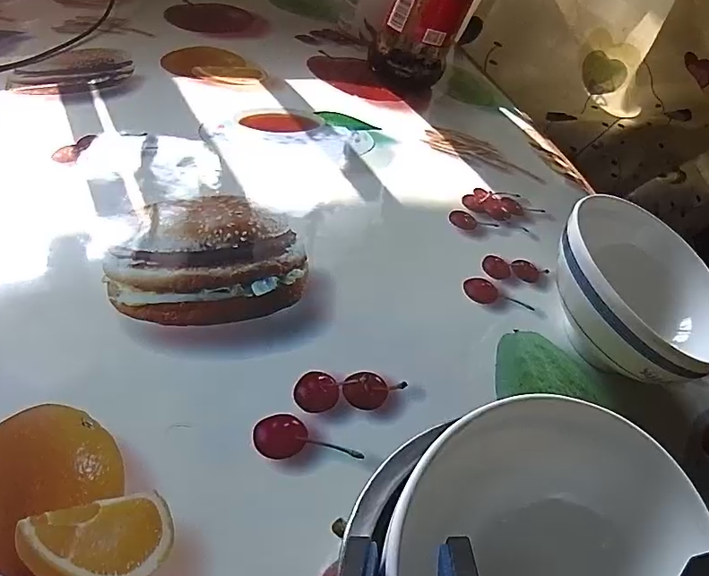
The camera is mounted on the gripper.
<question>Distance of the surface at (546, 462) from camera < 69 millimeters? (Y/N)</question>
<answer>N</answer>
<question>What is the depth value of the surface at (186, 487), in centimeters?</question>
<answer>17.2</answer>
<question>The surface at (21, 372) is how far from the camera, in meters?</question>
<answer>0.182</answer>
